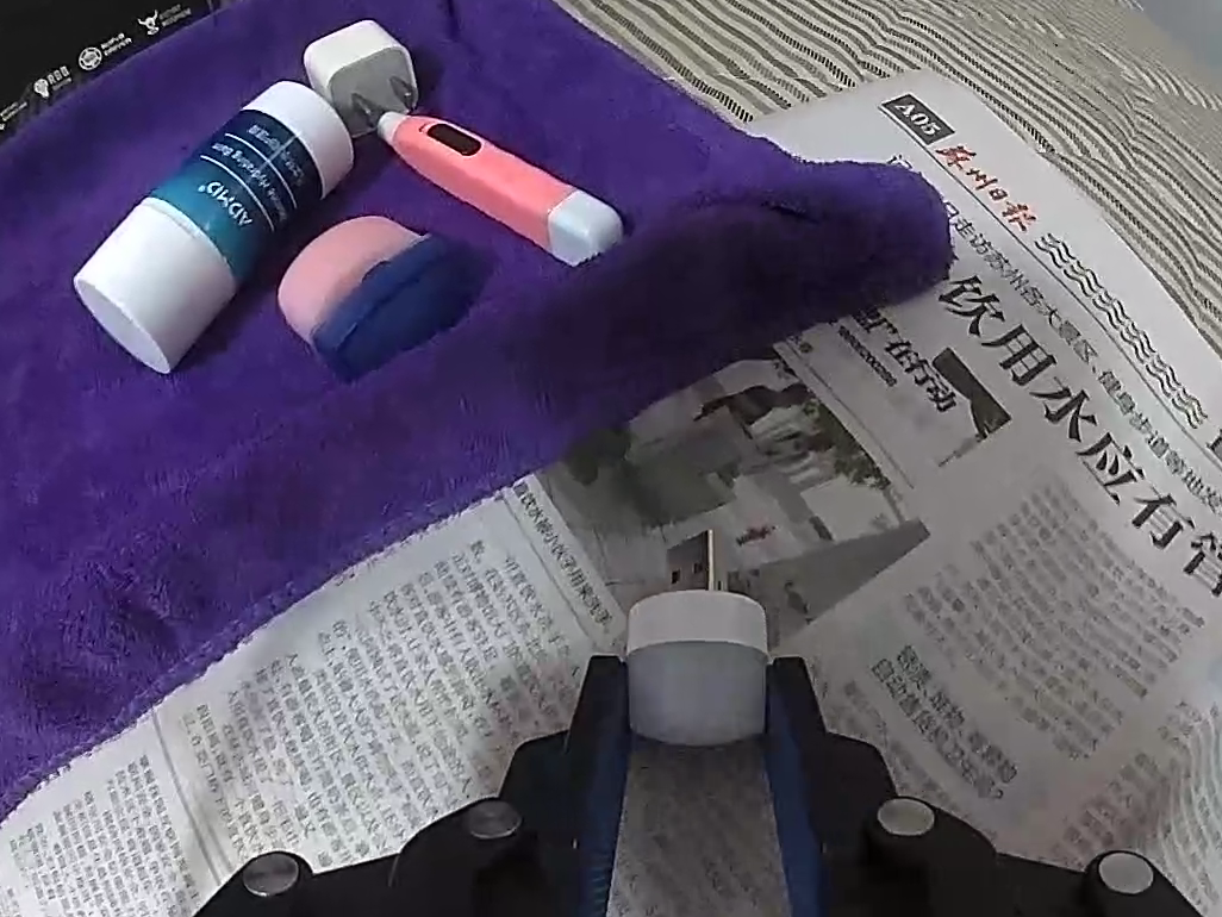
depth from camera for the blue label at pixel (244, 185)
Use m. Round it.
0.14 m

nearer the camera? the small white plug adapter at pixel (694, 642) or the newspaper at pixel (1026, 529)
the small white plug adapter

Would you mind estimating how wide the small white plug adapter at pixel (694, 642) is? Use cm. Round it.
2 cm

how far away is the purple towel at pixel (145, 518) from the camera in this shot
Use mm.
97 mm

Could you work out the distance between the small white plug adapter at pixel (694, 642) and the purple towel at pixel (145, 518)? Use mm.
94 mm

